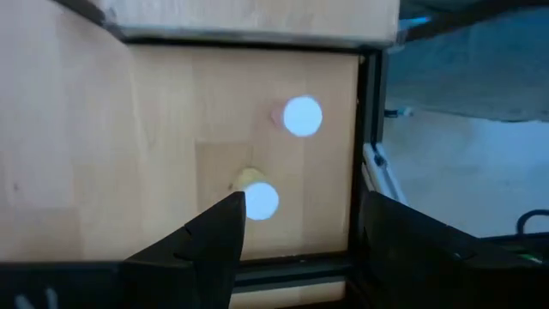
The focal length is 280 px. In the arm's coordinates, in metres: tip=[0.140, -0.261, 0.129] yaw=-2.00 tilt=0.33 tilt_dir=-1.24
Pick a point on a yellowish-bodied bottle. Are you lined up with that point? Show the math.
Yellowish-bodied bottle: at (256, 199)
Spot straight below the gripper: (250, 160)
Error right in the picture ≈ -0.006 m, after correcting for the viewing angle (in raw pixels, the point is right of the landing spot)
Error up in the picture ≈ -0.018 m
Picture right, in the arm's axes = (cos(yaw), sin(yaw)) = (cos(-2.00), sin(-2.00)) = (-0.416, -0.909)
Picture up, in the arm's axes = (-sin(yaw), cos(yaw)) = (0.909, -0.416)
Move = error right × picture right + error up × picture up = -0.006 × (-0.416, -0.909) + (-0.018) × (0.909, -0.416) = (-0.014, 0.013) m
Goal = tip + move = (0.140, -0.261) + (-0.014, 0.013) = (0.126, -0.248) m
Distance to move = √((-0.014)² + 0.013²) = 0.019 m
Lined up (within 0.02 m)? 0.019 < 0.02, so yes
